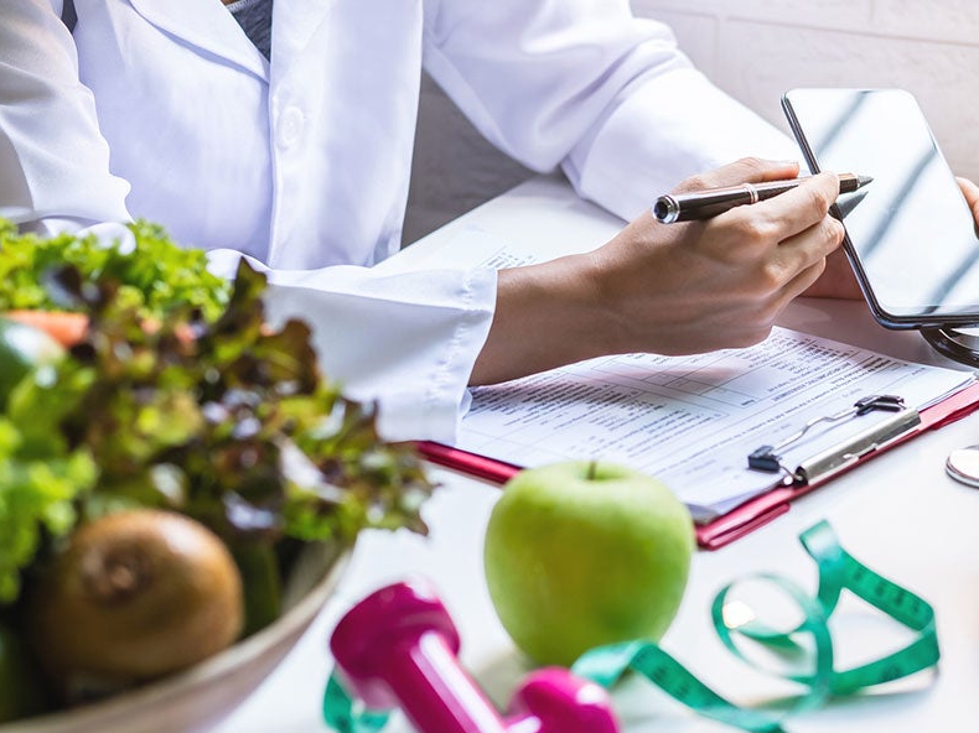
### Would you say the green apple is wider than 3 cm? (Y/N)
Y

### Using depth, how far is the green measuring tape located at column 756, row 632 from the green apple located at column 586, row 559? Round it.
approx. 9 cm

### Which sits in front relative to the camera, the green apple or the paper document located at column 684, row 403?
the green apple

